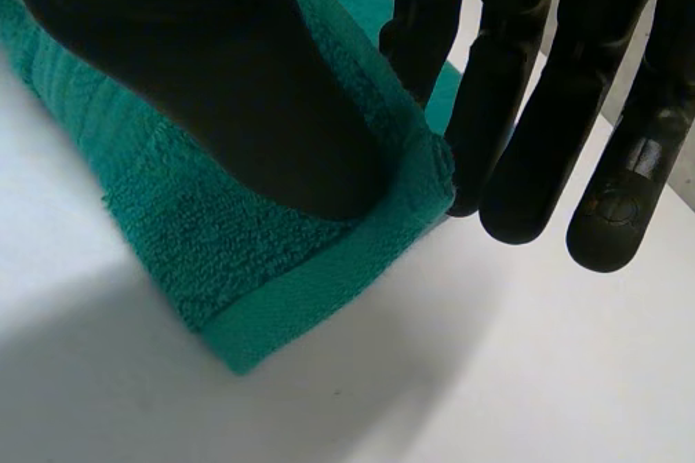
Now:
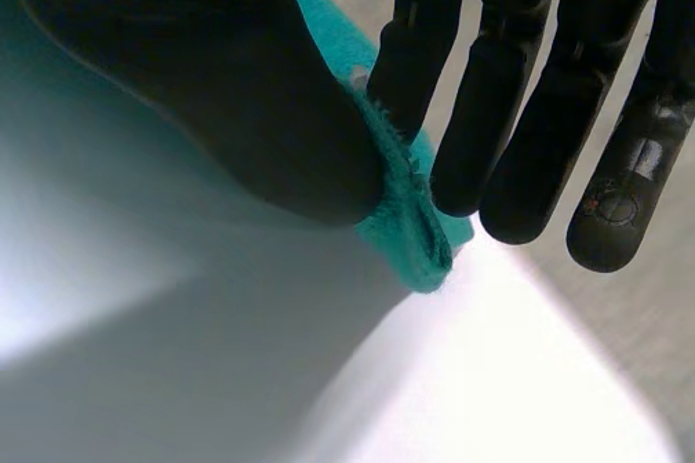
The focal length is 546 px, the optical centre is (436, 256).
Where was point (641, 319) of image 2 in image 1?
out of view
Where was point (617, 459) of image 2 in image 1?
out of view
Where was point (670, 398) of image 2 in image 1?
out of view
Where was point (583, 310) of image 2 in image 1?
out of view
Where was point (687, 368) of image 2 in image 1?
out of view
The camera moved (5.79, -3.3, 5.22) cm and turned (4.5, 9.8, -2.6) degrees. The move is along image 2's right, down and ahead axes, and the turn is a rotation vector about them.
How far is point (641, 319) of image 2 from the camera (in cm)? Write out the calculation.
Same point in image 1: out of view, so can't triangulate
Depth by eye ≈ 59.9 cm
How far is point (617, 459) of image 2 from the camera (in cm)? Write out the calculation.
Same point in image 1: out of view, so can't triangulate
Depth by eye ≈ 46.5 cm
